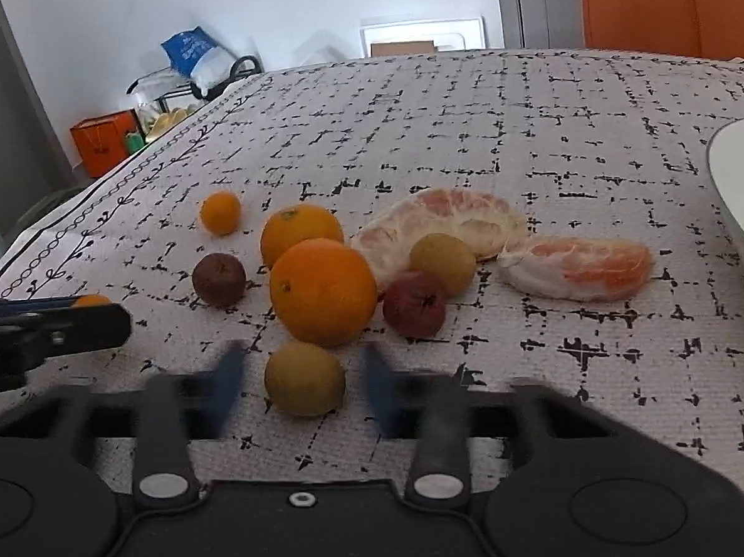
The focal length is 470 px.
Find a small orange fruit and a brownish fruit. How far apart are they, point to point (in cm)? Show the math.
Small orange fruit: at (321, 285), depth ≈ 16.9 cm
Brownish fruit: at (217, 276), depth ≈ 21.4 cm
Difference in the image plane ≈ 4.6 cm
Depth difference = 21.4 - 16.9 = 4.5 cm
Straight-line distance = √(difference in the image plane² + depth difference²) = √(4.6² + 4.5²) = 6.4 cm
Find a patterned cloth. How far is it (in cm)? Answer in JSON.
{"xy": [593, 141], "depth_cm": 25.1}
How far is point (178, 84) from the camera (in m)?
1.919
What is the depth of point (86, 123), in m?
2.360
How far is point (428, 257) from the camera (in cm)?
18.5
